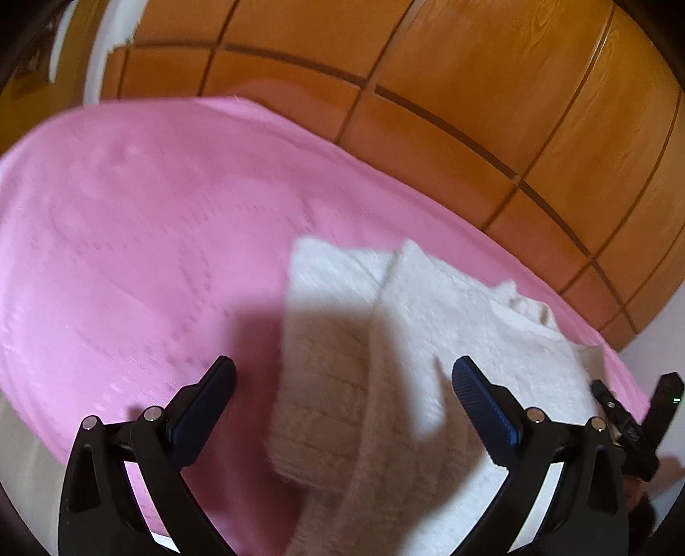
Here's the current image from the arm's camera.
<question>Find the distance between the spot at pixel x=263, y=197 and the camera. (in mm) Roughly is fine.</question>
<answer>The depth is 212 mm.</answer>
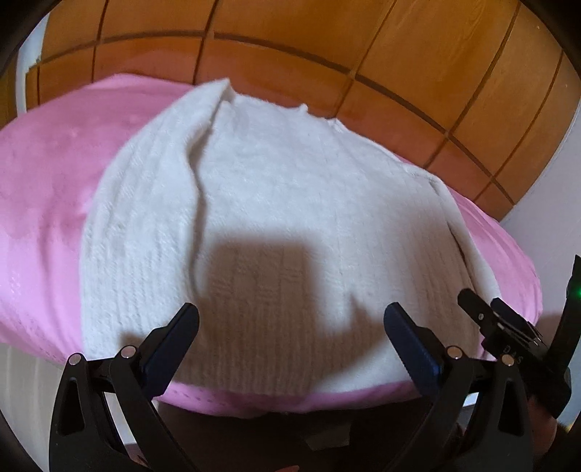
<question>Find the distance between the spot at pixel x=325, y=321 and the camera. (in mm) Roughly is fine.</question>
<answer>The depth is 147 mm.</answer>
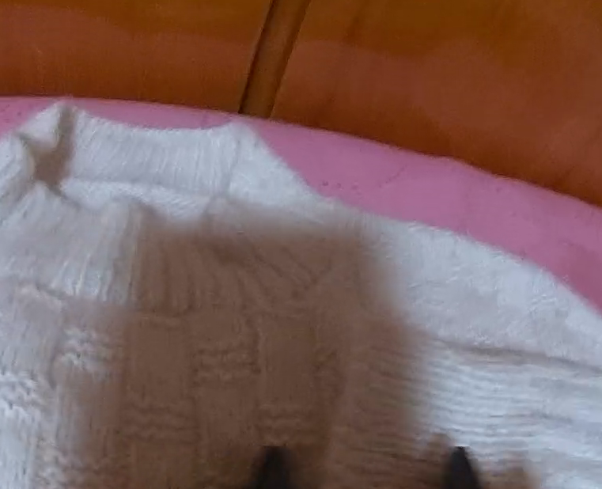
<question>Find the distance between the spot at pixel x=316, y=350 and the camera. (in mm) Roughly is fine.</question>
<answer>The depth is 134 mm.</answer>
